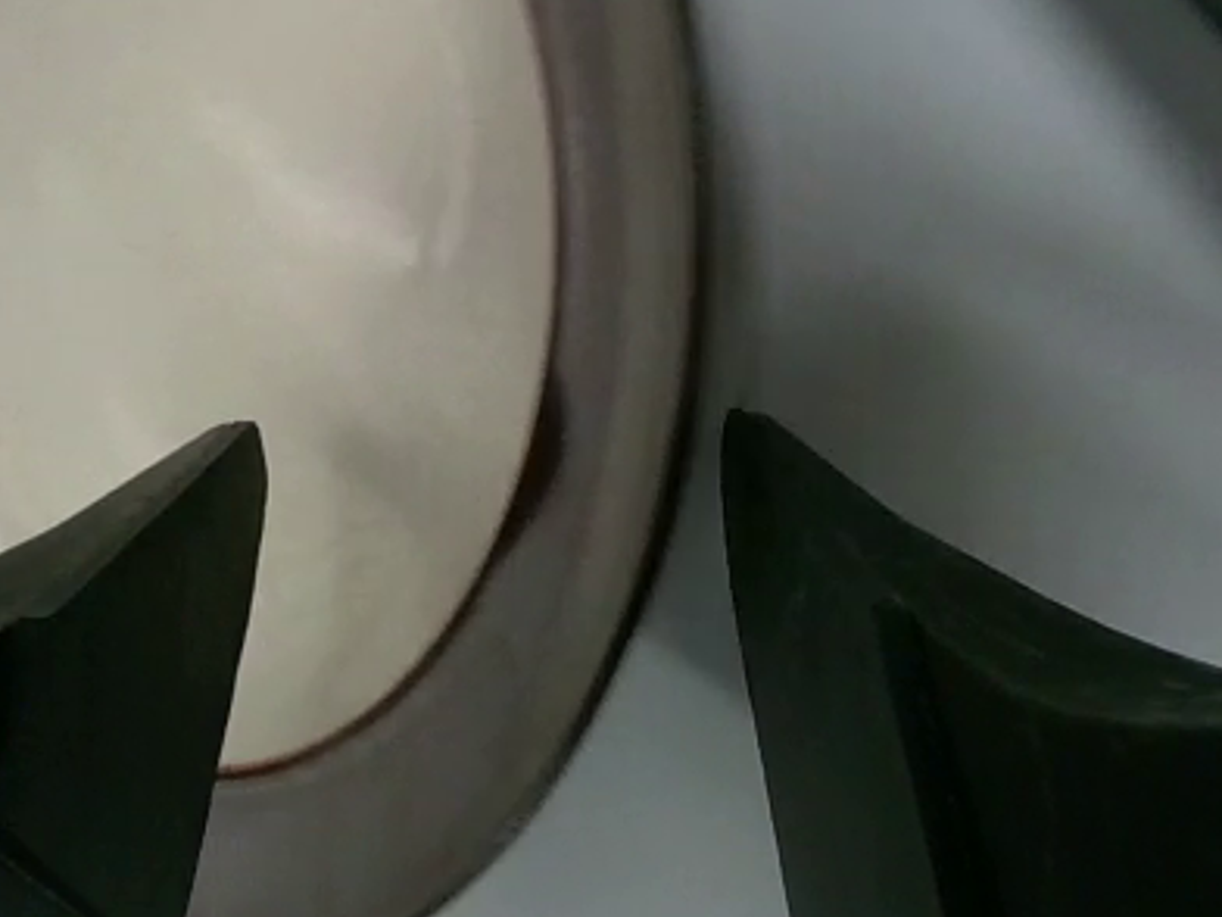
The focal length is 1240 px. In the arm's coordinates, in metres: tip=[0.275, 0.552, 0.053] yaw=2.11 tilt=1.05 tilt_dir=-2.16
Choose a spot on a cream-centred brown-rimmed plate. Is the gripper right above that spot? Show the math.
Cream-centred brown-rimmed plate: at (201, 60)
Going straight down, the gripper lands at: (508, 443)
Gap right in the image: about -0.056 m
Gap up in the image: about 0.054 m
Image right, in the arm's axes = (cos(yaw), sin(yaw)) = (cos(2.11), sin(2.11)) = (-0.513, 0.858)
Image up, in the arm's axes = (-sin(yaw), cos(yaw)) = (-0.858, -0.513)
Move = gap right * image right + gap up * image up = -0.056 * (-0.513, 0.858) + 0.054 * (-0.858, -0.513) = (-0.018, -0.076) m
Target = tip + move = (0.275, 0.552) + (-0.018, -0.076) = (0.257, 0.476) m
Distance to move = sqrt((-0.018)^2 + (-0.076)^2) = 0.078 m
Lined up (within 0.02 m)? 0.078 >= 0.02, so no
